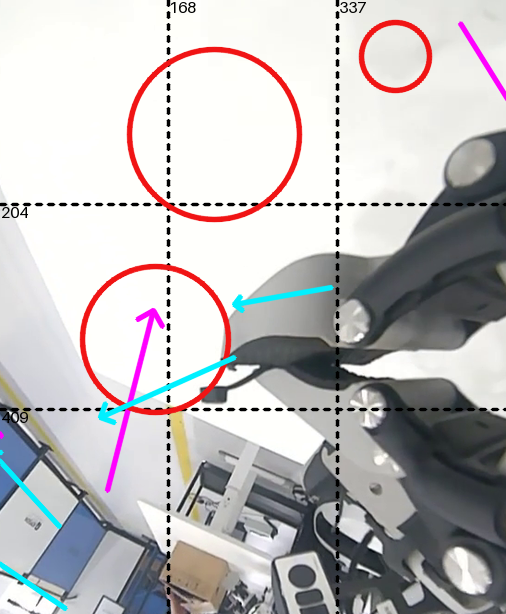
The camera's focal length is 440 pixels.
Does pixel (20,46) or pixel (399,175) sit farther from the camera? Pixel (20,46).
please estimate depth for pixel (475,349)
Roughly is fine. 35 cm.
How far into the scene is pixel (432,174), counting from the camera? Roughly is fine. 28 cm.
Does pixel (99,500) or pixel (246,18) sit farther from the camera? Pixel (99,500).
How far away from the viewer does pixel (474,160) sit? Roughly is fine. 7 cm.
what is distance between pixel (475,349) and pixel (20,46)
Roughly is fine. 43 cm.
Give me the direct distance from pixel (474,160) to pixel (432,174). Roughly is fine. 23 cm.
